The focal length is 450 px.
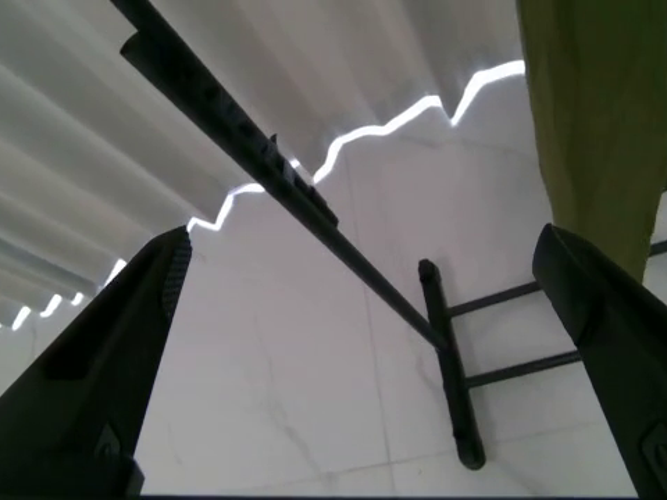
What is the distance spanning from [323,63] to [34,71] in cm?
64.2

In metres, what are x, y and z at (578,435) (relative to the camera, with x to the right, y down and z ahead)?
(0.381, 0.289, 0.703)

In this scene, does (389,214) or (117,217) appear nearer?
(389,214)

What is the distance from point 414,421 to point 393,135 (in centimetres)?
73.4

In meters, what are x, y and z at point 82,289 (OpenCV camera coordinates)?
(-0.872, 0.139, 1.552)

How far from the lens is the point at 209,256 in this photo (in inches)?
53.09

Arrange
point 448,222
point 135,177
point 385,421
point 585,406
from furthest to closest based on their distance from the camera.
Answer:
1. point 135,177
2. point 448,222
3. point 385,421
4. point 585,406

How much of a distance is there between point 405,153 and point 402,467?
0.73 meters

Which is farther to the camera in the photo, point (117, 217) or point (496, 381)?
point (117, 217)

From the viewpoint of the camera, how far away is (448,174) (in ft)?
3.49

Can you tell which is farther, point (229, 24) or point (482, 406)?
point (229, 24)

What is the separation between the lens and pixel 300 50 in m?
1.04

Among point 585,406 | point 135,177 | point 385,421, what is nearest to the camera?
point 585,406

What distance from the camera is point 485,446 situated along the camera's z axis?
75.8 centimetres

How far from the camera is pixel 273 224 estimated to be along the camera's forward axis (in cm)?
127.6

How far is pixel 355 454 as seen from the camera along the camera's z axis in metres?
0.85

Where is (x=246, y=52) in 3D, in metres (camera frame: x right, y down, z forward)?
(-0.198, -0.452, 1.030)

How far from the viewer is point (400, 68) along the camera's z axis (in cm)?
109.8

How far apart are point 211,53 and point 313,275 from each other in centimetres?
56.1

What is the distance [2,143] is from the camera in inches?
42.96

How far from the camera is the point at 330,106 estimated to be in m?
1.18

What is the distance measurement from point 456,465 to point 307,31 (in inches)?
36.42

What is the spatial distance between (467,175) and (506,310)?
0.34 m
